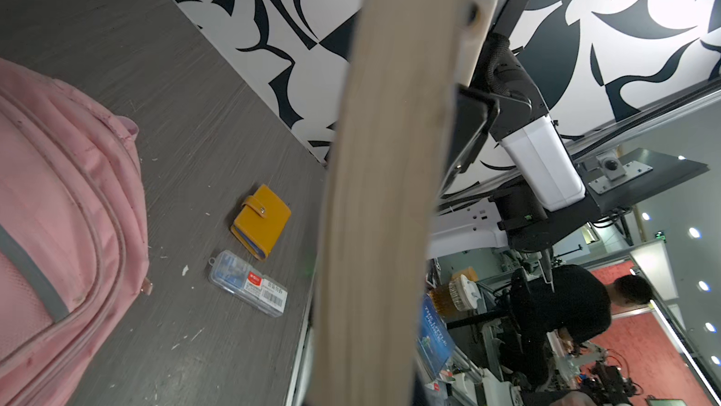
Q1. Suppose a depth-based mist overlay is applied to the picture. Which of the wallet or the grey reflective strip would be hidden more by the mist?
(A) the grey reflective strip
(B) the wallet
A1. B

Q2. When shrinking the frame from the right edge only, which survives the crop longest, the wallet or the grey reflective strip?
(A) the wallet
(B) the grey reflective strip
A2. B

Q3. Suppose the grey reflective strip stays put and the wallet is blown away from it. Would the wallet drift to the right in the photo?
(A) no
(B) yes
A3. B

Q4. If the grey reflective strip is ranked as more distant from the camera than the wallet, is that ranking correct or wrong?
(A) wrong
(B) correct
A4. A

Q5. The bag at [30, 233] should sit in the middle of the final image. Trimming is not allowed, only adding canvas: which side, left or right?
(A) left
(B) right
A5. A

